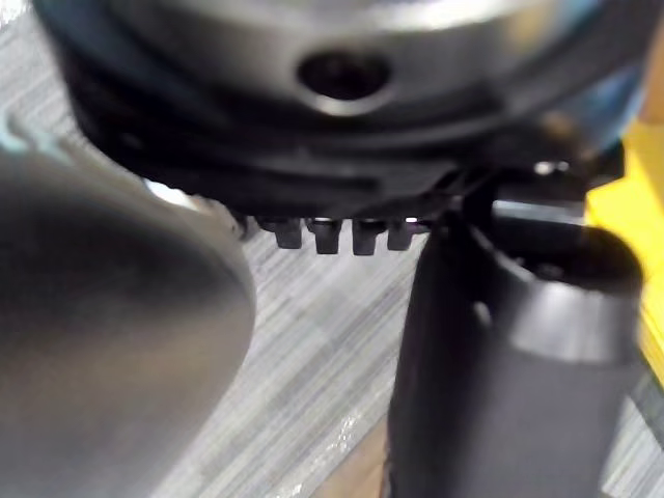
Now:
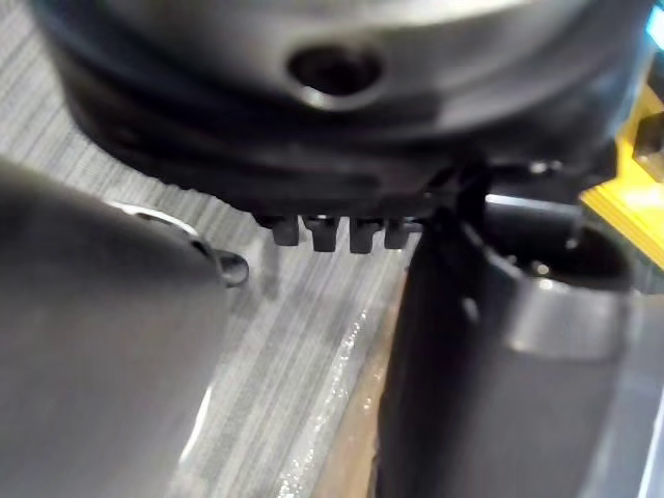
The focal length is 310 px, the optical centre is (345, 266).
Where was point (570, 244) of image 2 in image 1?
on the gripper
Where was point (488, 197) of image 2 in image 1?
moved
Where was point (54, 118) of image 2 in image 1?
hidden
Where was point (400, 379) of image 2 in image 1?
on the gripper
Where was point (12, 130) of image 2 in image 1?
hidden
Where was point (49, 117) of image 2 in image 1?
hidden
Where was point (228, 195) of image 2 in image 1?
on the gripper
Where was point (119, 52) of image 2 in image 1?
on the gripper
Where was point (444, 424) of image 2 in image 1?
on the gripper
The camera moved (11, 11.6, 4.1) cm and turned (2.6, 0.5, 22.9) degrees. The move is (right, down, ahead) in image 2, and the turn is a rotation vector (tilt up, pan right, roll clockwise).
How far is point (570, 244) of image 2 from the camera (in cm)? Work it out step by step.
Match in image 1: it moves with the camera, so can't triangulate
Depth ≈ 5.0 cm
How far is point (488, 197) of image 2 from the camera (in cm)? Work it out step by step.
Match in image 1: it moved, so can't triangulate
Depth ≈ 5.1 cm
